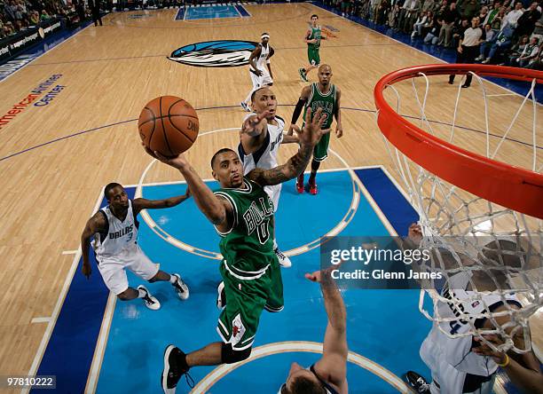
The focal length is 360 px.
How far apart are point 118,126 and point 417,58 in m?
9.24

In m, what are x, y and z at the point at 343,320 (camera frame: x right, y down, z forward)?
(0.45, 0.76, 2.25)

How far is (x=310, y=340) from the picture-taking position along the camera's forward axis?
3.29 m

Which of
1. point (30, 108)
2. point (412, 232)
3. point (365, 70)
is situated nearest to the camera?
point (412, 232)

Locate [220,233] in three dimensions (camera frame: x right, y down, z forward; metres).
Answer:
(-0.36, 0.26, 2.60)

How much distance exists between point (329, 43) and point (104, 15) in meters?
15.6

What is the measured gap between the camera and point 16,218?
4.96m

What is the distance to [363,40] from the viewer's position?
14.4 meters

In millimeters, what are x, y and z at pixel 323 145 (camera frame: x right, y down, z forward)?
(705, -705, 4957)

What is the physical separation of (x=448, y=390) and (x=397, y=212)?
8.87ft

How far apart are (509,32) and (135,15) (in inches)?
780

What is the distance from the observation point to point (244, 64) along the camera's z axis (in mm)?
11594

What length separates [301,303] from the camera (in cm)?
364

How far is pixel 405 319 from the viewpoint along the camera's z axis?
348 centimetres

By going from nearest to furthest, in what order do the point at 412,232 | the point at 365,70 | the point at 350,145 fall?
the point at 412,232 → the point at 350,145 → the point at 365,70

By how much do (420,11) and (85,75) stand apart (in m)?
12.7

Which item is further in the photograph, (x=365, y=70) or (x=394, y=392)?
(x=365, y=70)

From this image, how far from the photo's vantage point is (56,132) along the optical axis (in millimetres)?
7453

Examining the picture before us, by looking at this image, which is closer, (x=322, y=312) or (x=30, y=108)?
(x=322, y=312)

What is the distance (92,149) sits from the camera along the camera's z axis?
6.72 m

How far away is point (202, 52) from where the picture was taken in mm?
13094

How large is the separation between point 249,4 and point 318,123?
26.2 m

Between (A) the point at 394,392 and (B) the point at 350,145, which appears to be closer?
(A) the point at 394,392
